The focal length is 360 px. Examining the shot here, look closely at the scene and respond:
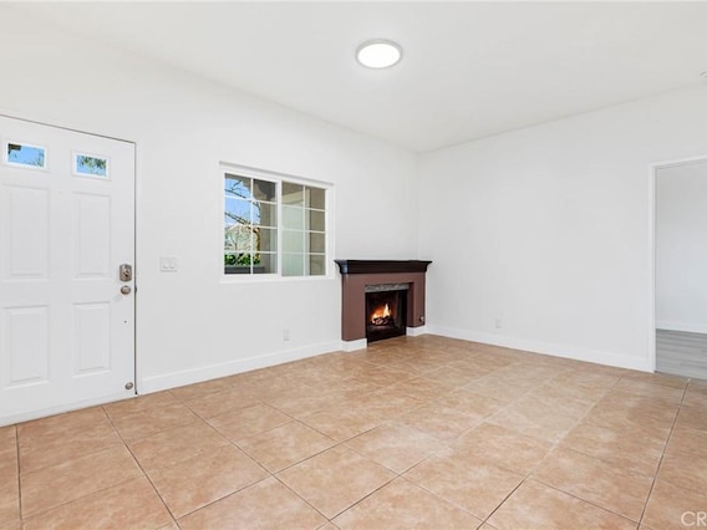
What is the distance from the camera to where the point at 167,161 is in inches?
128

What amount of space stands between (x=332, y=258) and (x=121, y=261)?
2316mm

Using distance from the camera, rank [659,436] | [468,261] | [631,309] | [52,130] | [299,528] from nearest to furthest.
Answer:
[299,528]
[659,436]
[52,130]
[631,309]
[468,261]

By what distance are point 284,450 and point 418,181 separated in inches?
187

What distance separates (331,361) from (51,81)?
11.5 feet

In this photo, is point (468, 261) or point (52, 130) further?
point (468, 261)

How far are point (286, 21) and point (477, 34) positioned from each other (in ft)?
4.80

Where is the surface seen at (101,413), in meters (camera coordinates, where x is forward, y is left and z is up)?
(2.74, 1.91, -1.13)

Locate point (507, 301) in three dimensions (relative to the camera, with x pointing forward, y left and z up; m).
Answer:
(4.83, -2.12, -0.51)

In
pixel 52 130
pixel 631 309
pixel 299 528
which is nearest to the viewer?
pixel 299 528

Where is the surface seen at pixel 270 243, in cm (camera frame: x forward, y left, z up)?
(411, 95, 25)

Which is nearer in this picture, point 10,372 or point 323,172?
point 10,372

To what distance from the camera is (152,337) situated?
316 cm

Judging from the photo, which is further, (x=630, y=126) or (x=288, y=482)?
(x=630, y=126)

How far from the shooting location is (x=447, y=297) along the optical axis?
548 cm

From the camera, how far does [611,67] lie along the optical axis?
3.17 m

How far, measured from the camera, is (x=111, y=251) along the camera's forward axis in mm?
2969

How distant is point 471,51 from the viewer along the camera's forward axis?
296cm

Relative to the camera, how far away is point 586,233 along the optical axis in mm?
4135

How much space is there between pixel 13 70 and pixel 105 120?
57cm

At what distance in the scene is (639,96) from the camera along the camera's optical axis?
3700 millimetres

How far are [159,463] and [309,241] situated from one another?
292 cm

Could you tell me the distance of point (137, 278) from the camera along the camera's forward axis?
3084 mm
